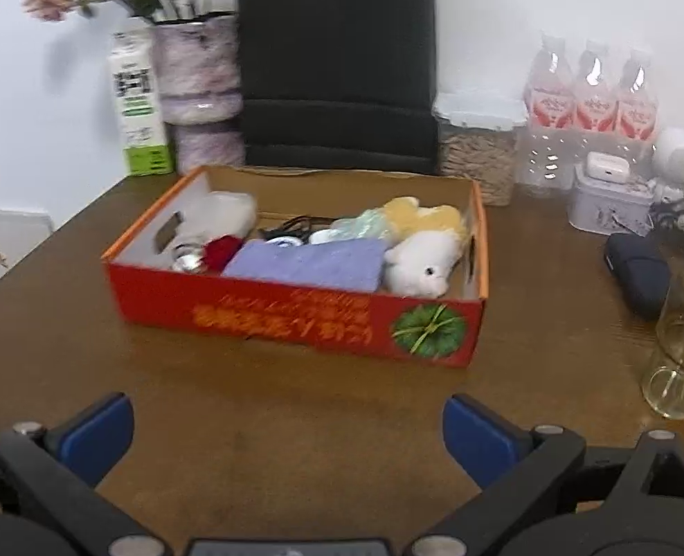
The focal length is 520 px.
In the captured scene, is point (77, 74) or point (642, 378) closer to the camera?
point (642, 378)

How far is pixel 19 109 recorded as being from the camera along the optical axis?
2.898ft

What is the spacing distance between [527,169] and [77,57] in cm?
78.7

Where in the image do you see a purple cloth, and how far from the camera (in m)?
(311, 266), 0.463 m

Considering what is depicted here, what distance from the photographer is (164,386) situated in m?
0.397

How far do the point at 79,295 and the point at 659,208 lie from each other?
2.367 feet

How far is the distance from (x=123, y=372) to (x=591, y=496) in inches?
15.91

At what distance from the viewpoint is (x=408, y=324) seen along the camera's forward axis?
1.296 feet

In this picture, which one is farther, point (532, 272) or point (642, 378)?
point (532, 272)

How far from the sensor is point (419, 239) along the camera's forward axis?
1.607 ft

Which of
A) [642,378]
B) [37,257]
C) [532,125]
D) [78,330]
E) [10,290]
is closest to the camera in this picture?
[642,378]

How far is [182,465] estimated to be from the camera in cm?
33.3

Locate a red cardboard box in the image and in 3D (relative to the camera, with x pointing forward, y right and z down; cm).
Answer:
(290, 318), at (41.4, -4.2, 3.3)

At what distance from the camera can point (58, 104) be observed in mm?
856

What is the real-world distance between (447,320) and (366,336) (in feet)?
0.221

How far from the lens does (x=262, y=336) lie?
1.431 ft

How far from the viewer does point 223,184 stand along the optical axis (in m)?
0.612

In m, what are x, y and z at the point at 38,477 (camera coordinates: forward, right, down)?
(0.065, -0.046, 0.031)

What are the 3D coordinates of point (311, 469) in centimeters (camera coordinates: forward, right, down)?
(33.4, -1.9, 13.1)
